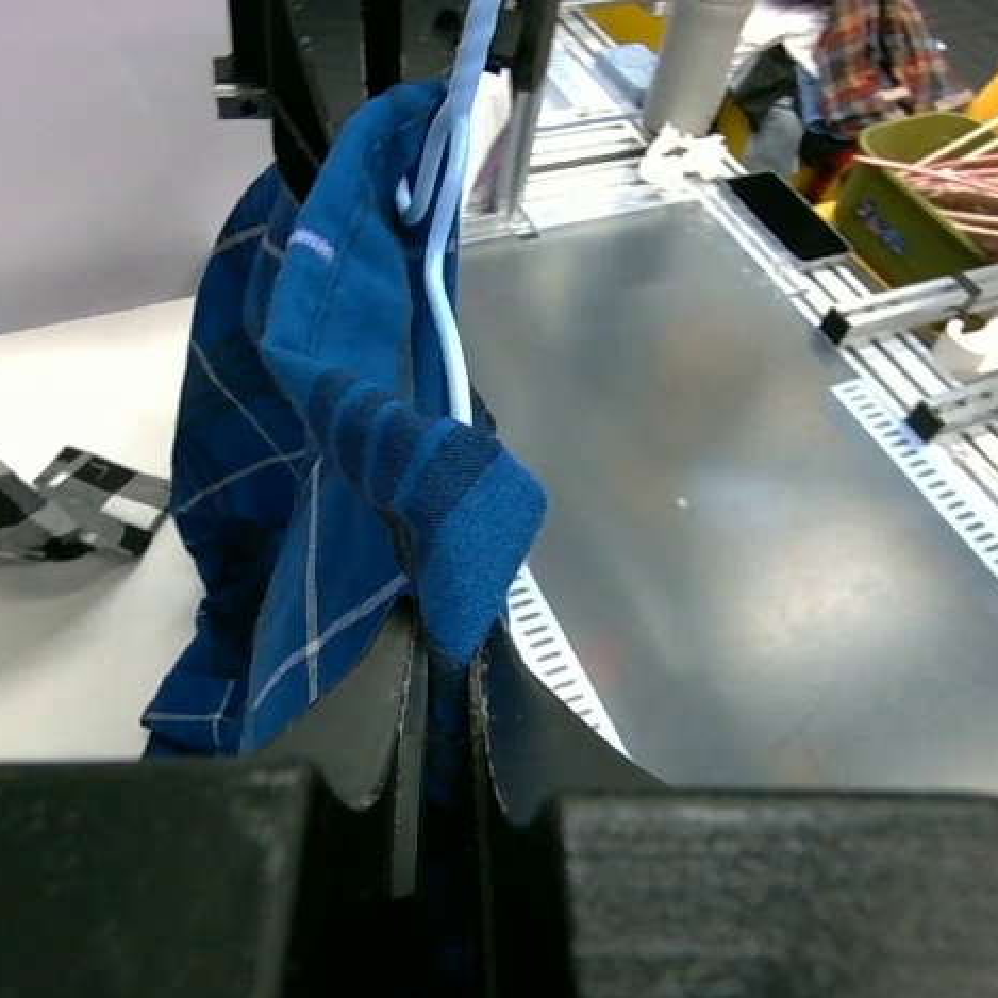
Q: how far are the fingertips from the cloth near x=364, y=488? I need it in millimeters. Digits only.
29
